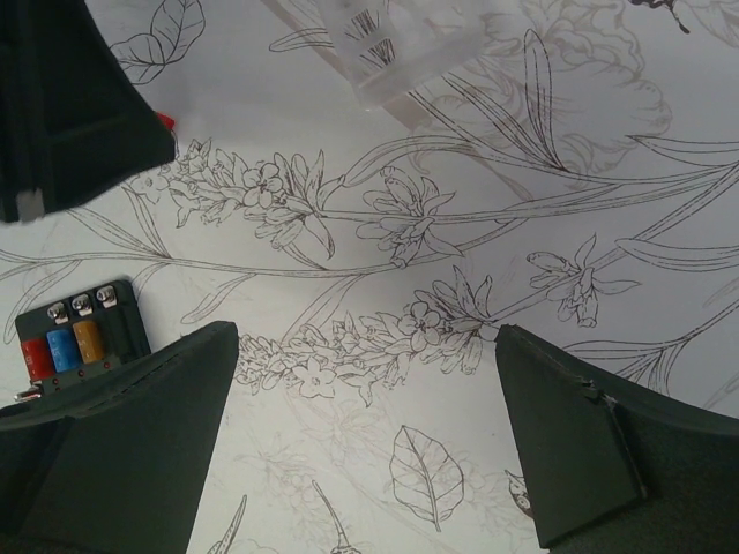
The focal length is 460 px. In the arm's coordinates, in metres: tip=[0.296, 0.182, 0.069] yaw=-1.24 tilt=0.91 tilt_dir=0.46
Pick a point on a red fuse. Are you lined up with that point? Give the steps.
Red fuse: pixel (37, 354)
Spot straight below the gripper: (384, 321)
Error right in the picture ≈ -0.161 m
Error up in the picture ≈ -0.016 m
Picture right, in the arm's axes = (cos(yaw), sin(yaw)) = (cos(-1.24), sin(-1.24)) = (0.325, -0.946)
Picture up, in the arm's axes = (-sin(yaw), cos(yaw)) = (0.946, 0.325)
Move = error right × picture right + error up × picture up = -0.161 × (0.325, -0.946) + (-0.016) × (0.946, 0.325) = (-0.067, 0.147) m
New position = tip + move = (0.296, 0.182) + (-0.067, 0.147) = (0.229, 0.329) m
Distance to move = √((-0.067)² + 0.147²) = 0.162 m
Lined up (within 0.02 m)? 0.162 ≥ 0.02, so no
